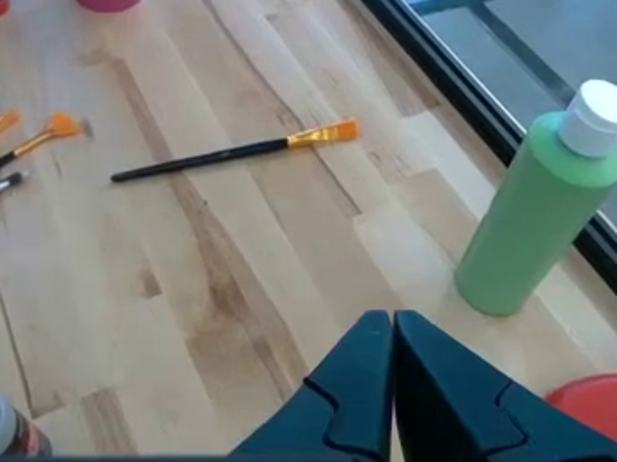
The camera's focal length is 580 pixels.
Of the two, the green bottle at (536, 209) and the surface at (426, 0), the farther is the surface at (426, 0).
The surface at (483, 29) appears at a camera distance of 76.6 in.
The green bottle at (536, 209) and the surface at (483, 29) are 73.2 in apart.
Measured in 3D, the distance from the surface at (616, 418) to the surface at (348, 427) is 12.0 in.
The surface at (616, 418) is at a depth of 12.0 in.
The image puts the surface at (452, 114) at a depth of 18.6 in.
